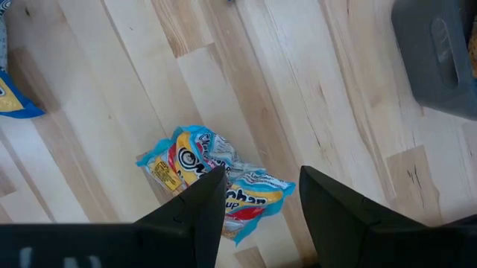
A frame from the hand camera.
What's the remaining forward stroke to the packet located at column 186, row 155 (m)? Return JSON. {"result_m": 0.085}
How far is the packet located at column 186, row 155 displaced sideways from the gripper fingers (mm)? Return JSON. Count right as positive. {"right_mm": -55}
